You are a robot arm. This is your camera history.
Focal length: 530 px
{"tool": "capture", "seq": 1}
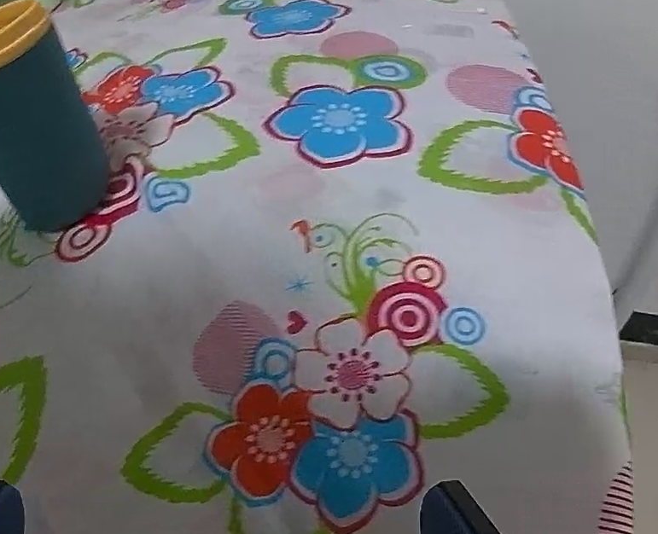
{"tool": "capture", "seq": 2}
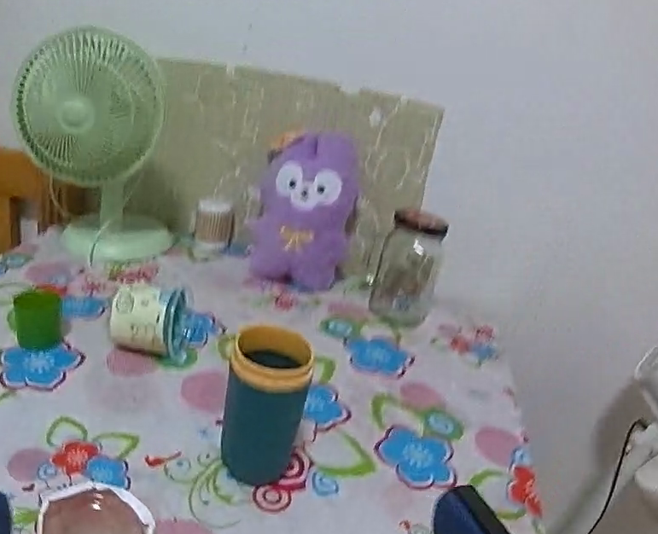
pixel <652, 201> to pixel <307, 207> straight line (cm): 56
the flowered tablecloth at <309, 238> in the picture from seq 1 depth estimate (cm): 22
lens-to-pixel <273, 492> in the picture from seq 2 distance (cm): 37
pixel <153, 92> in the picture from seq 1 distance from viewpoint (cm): 33
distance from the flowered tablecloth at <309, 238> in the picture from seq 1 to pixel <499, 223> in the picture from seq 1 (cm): 8
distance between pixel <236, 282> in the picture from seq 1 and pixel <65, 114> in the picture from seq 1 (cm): 11
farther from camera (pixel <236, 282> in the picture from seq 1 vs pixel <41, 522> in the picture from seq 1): pixel <236, 282> in the picture from seq 1
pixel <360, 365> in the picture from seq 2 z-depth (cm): 58
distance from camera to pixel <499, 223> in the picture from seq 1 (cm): 22
